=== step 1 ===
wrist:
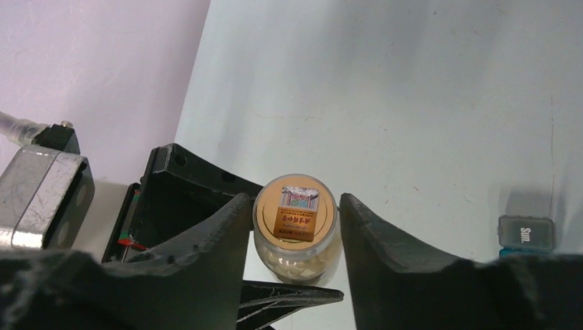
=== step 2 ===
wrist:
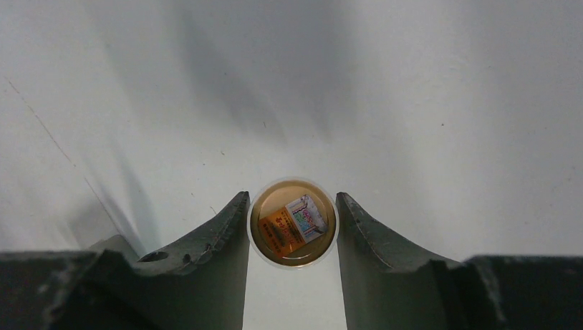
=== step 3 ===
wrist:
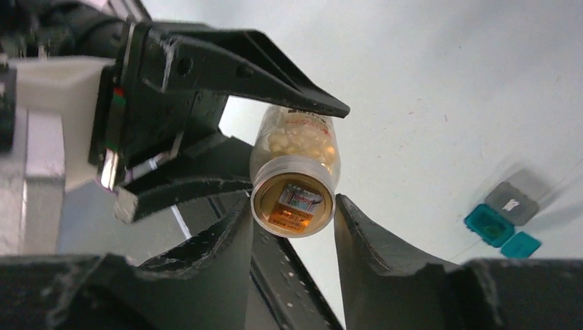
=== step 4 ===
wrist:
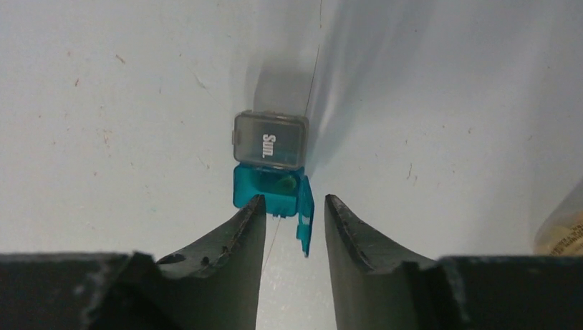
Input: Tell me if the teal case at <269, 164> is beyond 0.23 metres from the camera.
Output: nope
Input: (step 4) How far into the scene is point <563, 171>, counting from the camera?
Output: The depth is 0.162 metres.
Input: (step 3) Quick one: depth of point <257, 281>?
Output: It's 0.418 metres away.
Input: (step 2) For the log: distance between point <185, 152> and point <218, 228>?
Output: Approximately 0.099 metres.
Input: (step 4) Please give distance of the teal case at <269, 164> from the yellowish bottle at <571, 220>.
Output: roughly 0.169 metres
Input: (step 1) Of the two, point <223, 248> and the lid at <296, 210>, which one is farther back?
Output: The lid at <296, 210>, it's more distant.
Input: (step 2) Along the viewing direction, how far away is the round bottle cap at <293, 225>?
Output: That's 0.128 metres.
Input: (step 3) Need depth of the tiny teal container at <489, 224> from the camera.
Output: I'd estimate 0.296 metres.
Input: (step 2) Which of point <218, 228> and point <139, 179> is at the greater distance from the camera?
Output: Point <139, 179> is further.
